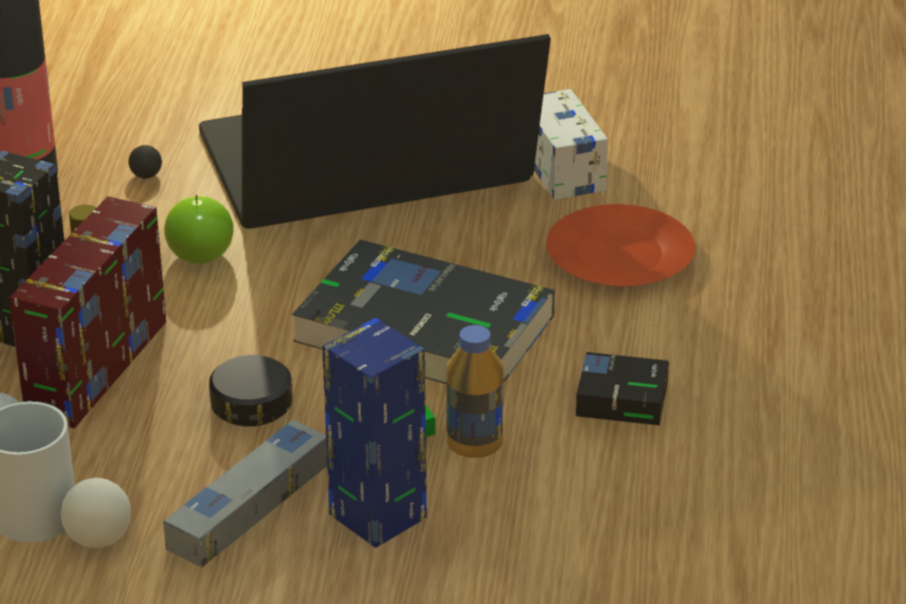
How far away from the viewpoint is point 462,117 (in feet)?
9.172

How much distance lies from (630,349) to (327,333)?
1.061 feet

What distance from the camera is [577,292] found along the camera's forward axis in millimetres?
2720

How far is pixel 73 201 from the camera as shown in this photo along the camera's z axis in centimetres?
287.7

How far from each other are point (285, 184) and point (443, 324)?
299mm

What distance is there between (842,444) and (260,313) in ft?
2.126

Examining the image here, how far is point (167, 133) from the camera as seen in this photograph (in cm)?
300.2

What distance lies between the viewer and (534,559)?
2.351 meters

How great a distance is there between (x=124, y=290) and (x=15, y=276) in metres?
0.119

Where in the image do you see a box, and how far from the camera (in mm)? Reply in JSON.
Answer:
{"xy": [245, 494], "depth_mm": 2375}

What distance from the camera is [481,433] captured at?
246.2 cm

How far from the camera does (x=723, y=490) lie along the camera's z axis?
7.990 feet

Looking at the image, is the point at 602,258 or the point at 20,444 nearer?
the point at 20,444

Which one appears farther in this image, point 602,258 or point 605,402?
point 602,258

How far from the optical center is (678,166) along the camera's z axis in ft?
9.629

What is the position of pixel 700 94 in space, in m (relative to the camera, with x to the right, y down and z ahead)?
(0.309, -0.259, 3.074)

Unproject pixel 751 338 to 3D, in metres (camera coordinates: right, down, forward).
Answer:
(0.321, 0.039, 2.647)

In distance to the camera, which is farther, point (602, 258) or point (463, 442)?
point (602, 258)
